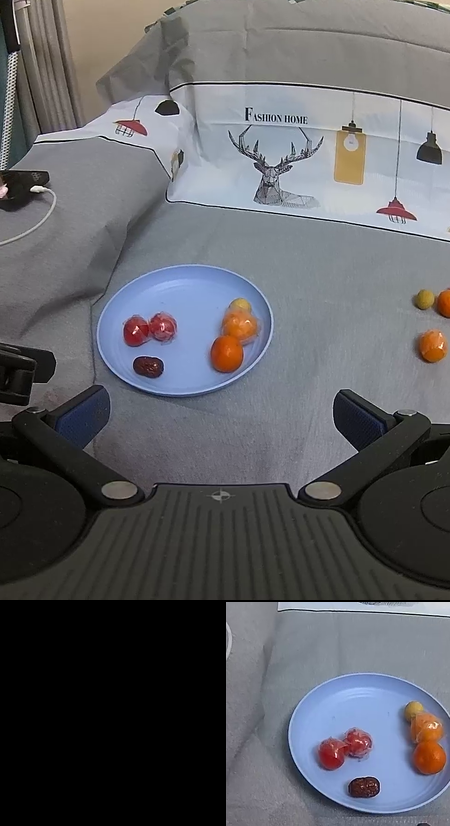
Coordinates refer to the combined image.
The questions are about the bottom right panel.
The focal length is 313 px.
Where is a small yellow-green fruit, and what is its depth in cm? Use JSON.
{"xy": [414, 711], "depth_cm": 37.0}
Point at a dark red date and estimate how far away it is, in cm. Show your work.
Position in the image: (364, 787)
Edge pixels: (348, 787), (380, 787)
Size in the image = 380 - 348 = 32 px
True size: about 3.3 cm
Depth = focal length * true size / size in the image = 313 * 3.3 / 32 = 32.3 cm
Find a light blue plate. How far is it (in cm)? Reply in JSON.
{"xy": [343, 704], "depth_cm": 39.8}
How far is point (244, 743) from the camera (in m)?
0.30
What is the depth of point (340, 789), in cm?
33.1
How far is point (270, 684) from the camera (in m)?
0.44
